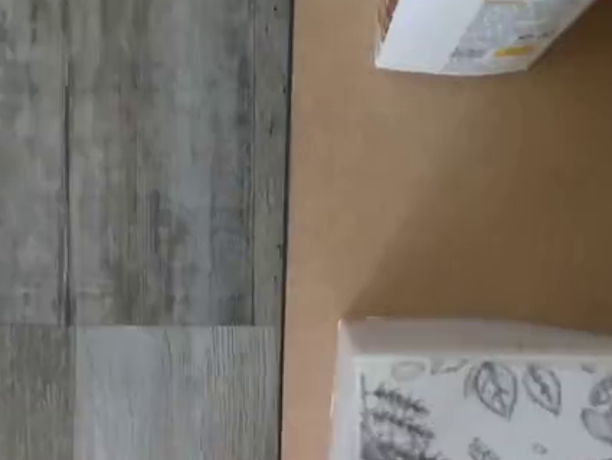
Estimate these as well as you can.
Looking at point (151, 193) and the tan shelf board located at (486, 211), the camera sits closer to the tan shelf board located at (486, 211).
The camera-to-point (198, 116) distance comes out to 16.0 inches.
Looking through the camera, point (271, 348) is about 15.7 inches away.
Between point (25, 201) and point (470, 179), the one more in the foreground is point (470, 179).
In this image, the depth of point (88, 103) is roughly 16.1 inches.
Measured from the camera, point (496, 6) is 9.8 inches away.
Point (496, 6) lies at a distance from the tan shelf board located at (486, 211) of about 3.9 inches.
